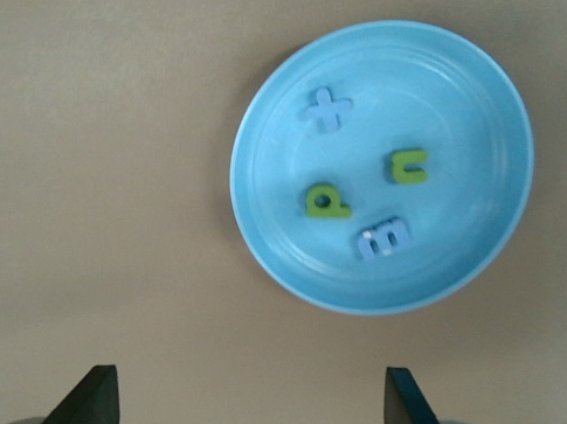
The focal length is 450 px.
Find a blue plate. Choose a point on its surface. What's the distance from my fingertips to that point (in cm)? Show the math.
Where the fingertips would meet: at (251, 393), depth ≈ 16.4 cm
Blue plate: at (384, 152), depth ≈ 31.5 cm
Ahead = object depth − fingertip depth = 31.5 − 16.4 = 15.1 cm
Right of the fingertips ≈ 8.3 cm
Down from the fingertips ≈ -11.1 cm
Straight-line distance = √(ahead² + right² + down²) = √(15.1² + 8.3² + (-11.1)²) = 20.5 cm
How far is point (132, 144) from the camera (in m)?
0.316
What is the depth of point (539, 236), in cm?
34.3
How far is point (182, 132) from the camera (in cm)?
31.3
